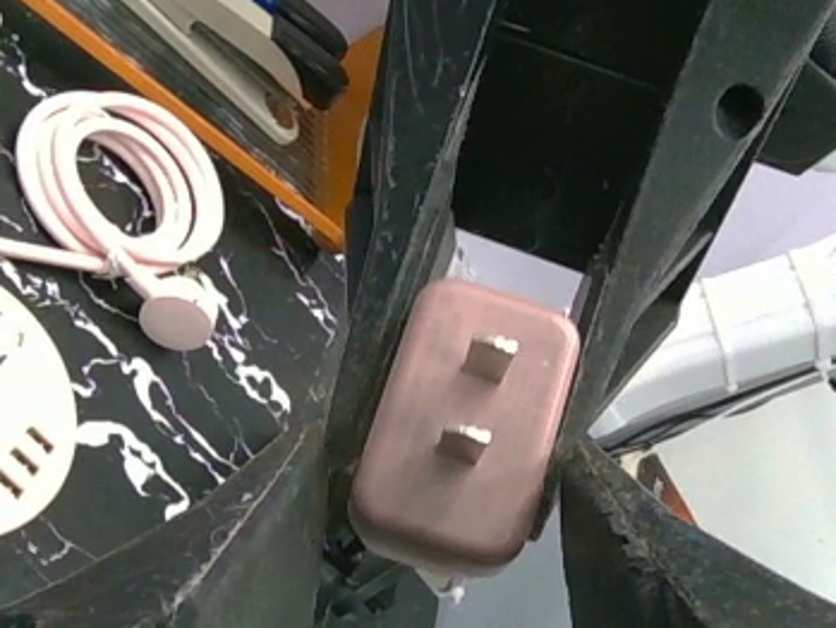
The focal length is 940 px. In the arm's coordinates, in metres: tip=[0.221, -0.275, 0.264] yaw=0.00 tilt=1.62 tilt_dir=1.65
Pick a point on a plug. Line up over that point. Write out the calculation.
Plug: pixel (456, 425)
Where the gripper would land: (438, 454)
Gap right in the image ≈ -0.007 m
Gap up in the image ≈ -0.003 m
Image right, in the arm's axes = (cos(yaw), sin(yaw)) = (cos(0.00), sin(0.00)) = (1.000, 0.000)
Image up, in the arm's axes = (-sin(yaw), cos(yaw)) = (0.000, 1.000)
Move = gap right · image right + gap up · image up = -0.007 · (1.000, 0.000) + (-0.003) · (0.000, 1.000) = (-0.007, -0.003) m
New position = tip + move = (0.221, -0.275) + (-0.007, -0.003) = (0.214, -0.278) m
Length of the move = √((-0.007)² + (-0.003)²) = 0.008 m
Already lined up (within 0.02 m)? 0.008 < 0.02, so yes
